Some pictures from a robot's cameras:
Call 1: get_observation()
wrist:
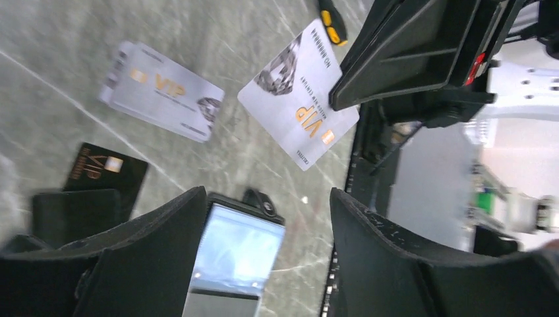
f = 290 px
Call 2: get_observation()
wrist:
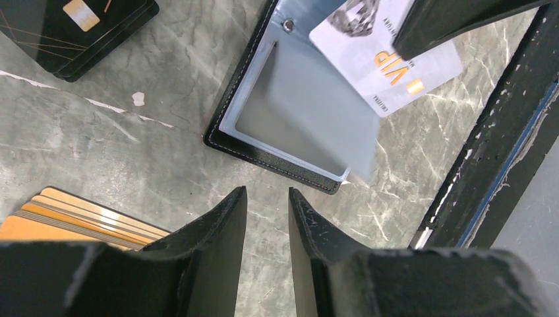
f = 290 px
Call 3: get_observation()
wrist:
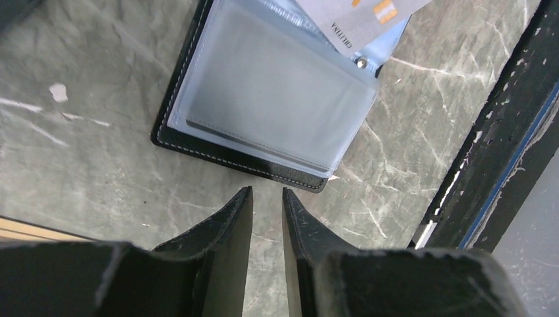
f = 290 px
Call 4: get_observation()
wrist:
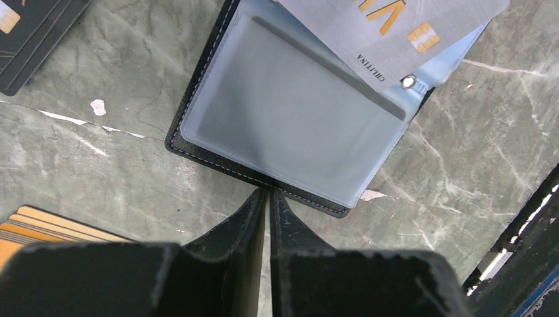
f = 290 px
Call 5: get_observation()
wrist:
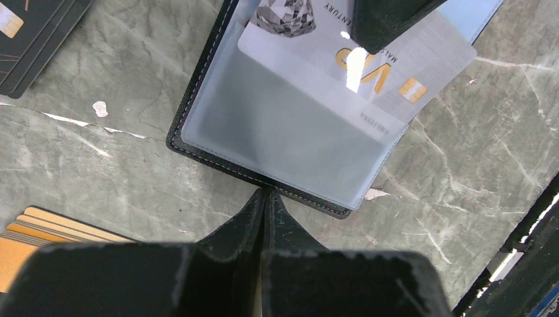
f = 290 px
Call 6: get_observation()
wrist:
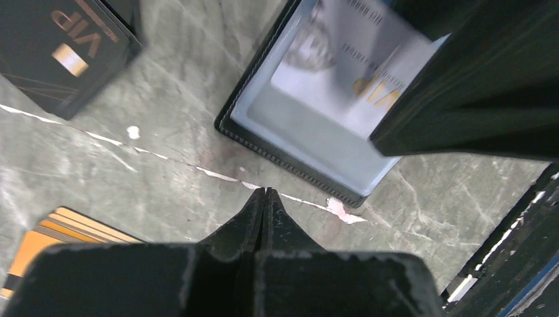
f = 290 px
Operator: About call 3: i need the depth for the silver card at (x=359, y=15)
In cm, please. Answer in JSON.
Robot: {"answer_cm": 13.8}
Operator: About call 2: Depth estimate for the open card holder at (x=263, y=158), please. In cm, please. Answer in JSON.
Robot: {"answer_cm": 17.4}
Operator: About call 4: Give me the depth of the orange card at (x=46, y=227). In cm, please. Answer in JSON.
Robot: {"answer_cm": 13.9}
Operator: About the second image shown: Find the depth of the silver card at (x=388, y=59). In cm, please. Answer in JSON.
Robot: {"answer_cm": 15.5}
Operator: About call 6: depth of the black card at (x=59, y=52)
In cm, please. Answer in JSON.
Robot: {"answer_cm": 12.3}
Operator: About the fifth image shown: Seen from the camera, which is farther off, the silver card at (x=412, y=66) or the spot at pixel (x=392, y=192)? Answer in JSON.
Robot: {"answer": "spot at pixel (x=392, y=192)"}
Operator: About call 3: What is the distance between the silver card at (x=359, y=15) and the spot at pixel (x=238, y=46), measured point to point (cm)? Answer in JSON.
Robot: {"answer_cm": 6.2}
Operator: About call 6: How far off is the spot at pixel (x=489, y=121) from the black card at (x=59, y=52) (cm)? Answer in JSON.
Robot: {"answer_cm": 16.7}
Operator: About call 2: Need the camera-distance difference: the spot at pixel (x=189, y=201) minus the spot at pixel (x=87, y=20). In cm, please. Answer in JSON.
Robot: {"answer_cm": 5.4}
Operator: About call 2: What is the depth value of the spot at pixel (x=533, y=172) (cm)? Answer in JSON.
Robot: {"answer_cm": 30.3}
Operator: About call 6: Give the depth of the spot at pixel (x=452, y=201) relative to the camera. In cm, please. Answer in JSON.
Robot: {"answer_cm": 19.6}
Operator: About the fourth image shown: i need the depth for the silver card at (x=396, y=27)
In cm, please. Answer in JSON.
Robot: {"answer_cm": 10.6}
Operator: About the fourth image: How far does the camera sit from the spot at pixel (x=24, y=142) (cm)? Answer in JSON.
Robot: {"answer_cm": 12.3}
